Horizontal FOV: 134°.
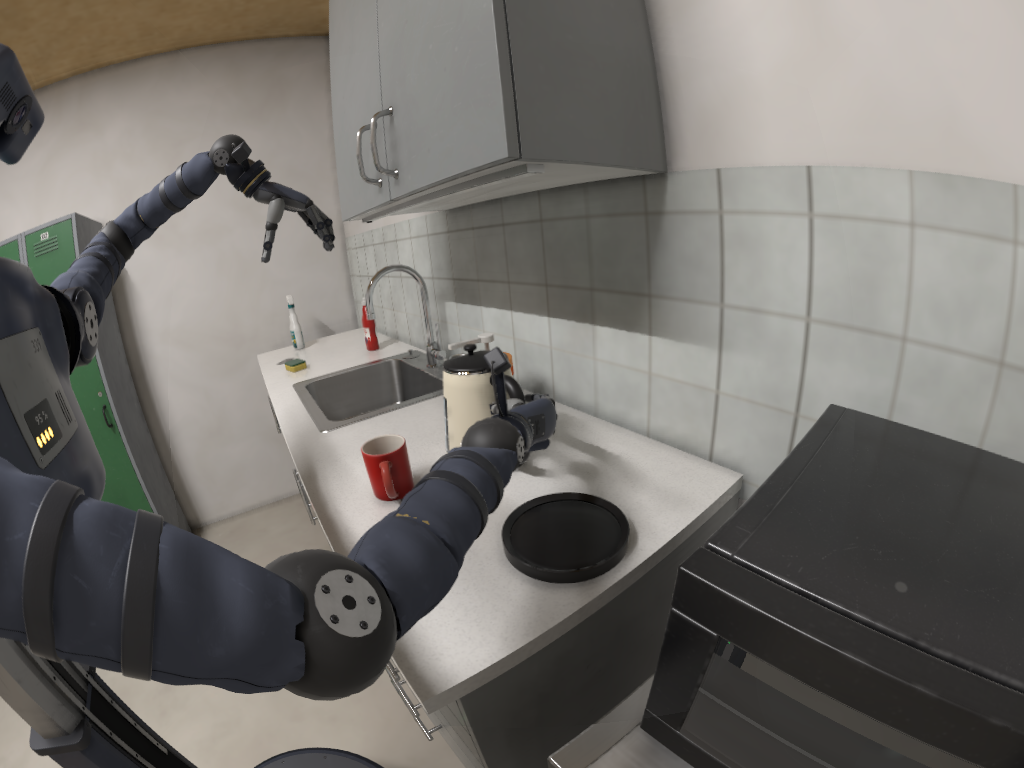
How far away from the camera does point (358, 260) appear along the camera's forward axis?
6.980 feet

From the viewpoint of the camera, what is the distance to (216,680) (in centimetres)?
14.3

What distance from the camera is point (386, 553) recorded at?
0.254m

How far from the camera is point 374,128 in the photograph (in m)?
0.676

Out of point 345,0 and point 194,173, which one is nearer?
point 194,173

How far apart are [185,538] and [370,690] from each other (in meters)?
1.436

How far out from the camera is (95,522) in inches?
4.93

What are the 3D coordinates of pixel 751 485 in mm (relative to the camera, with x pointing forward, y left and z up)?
(676, -421, -178)

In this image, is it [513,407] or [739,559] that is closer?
[739,559]

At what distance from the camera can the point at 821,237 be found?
0.474 m

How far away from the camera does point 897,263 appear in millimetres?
392

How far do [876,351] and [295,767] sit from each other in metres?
1.446

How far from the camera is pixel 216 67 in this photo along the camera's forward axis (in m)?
1.520

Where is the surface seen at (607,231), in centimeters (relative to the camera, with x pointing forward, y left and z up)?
(79.6, -18.4, 29.4)

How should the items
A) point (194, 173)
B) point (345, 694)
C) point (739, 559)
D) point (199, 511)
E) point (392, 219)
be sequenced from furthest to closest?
point (199, 511)
point (392, 219)
point (194, 173)
point (739, 559)
point (345, 694)

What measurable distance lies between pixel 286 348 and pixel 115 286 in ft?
3.420

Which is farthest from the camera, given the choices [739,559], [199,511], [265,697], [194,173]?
[199,511]

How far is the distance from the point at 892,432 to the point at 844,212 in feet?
0.967

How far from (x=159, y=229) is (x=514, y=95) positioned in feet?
7.173

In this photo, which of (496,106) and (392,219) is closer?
(496,106)

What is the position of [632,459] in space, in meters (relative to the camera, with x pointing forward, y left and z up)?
(0.787, -0.225, -0.141)

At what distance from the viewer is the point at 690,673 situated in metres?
0.266

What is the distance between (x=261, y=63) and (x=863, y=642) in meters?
2.884
